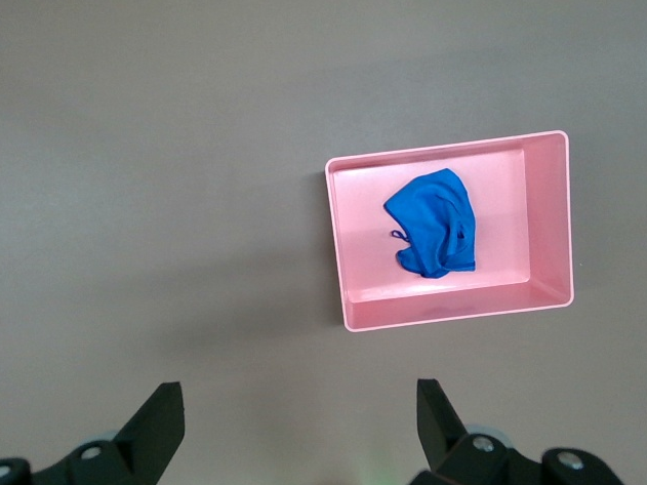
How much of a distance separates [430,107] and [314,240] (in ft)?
0.886

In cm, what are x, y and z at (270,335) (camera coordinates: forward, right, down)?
(66.2, -8.9, 15.6)

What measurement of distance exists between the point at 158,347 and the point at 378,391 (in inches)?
15.03

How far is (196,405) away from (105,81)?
0.547 m

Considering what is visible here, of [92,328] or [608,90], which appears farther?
[92,328]

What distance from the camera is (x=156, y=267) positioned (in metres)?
0.647

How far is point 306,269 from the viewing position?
642mm

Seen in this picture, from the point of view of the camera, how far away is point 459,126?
0.601 meters

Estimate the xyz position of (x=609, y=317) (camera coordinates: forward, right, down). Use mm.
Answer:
(643, 471, 124)

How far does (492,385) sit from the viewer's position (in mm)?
668

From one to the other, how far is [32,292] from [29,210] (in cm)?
13.8

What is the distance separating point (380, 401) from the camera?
67.8 centimetres

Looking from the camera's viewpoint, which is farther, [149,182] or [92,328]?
[92,328]

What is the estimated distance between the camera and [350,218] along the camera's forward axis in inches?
24.77

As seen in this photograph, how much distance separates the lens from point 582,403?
0.669m

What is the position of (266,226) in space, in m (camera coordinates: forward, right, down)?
(0.633, -0.091, -0.026)

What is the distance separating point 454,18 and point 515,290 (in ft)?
1.377

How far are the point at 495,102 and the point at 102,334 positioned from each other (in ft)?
2.421

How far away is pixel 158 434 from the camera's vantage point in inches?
5.03

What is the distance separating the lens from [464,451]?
0.335ft
